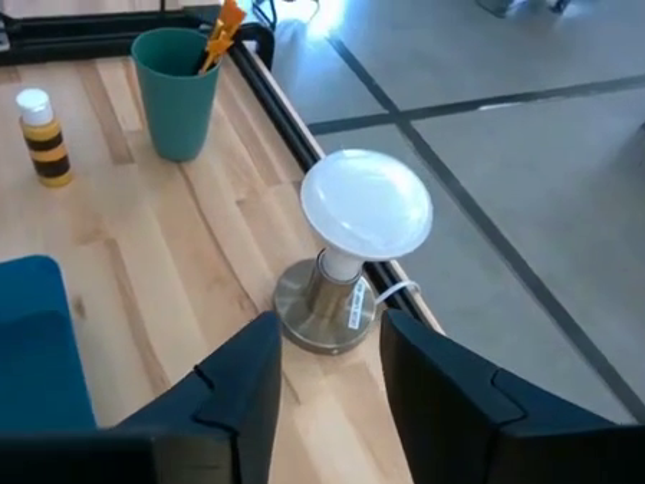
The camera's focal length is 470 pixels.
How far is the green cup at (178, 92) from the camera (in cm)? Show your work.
Real span ≈ 7.7 cm
Opposite edges: (142, 101), (215, 85)
Span in the image = sqrt((215 - 142)^2 + (101 - 85)^2) = 75 px
Depth = focal length * real span / span in the image = 470 * 7.7 / 75 = 48.3 cm
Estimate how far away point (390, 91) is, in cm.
226.1
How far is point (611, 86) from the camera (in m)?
2.698
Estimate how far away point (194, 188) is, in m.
0.520
